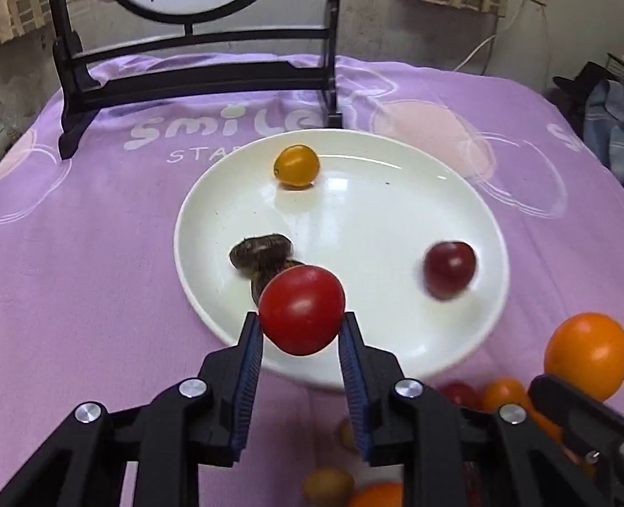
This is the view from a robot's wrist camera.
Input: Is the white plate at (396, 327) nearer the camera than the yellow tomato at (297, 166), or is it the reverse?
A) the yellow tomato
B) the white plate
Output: B)
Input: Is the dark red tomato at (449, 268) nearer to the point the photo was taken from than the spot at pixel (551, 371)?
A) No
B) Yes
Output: A)
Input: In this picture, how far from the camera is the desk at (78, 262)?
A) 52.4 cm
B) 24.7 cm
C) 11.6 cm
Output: B)
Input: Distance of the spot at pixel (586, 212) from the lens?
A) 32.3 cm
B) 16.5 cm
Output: A)
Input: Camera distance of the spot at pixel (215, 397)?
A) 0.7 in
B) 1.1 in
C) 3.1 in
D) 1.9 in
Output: C)
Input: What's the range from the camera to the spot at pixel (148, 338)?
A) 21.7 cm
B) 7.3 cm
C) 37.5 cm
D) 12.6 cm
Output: A)
